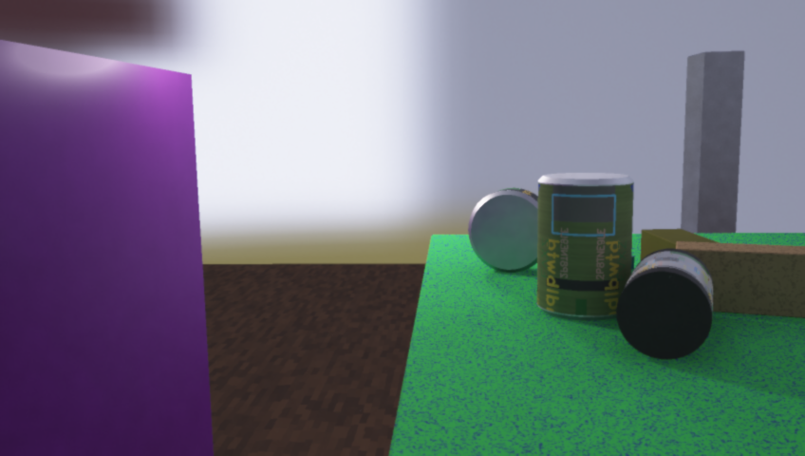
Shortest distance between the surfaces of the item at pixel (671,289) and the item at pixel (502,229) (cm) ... 15.1 cm
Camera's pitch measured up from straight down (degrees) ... 82 deg
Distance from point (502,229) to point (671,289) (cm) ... 28.6 cm
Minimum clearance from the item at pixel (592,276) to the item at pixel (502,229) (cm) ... 9.7 cm
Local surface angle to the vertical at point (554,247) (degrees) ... 0 deg
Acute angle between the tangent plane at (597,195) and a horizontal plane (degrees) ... 90 deg
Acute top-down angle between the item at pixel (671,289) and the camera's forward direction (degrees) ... 23 deg
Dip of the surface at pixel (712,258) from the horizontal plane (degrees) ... 90 deg
